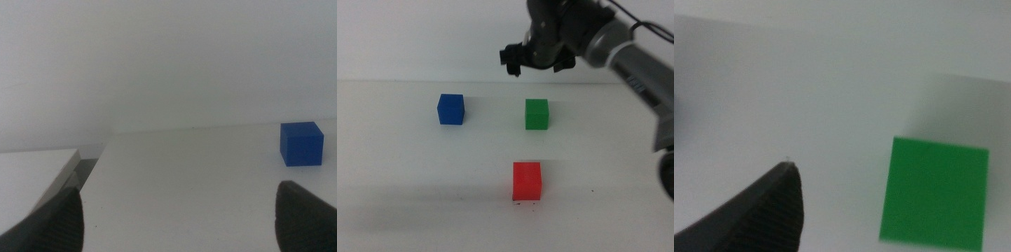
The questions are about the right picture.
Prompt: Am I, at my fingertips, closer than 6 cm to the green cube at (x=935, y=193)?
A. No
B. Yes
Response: A

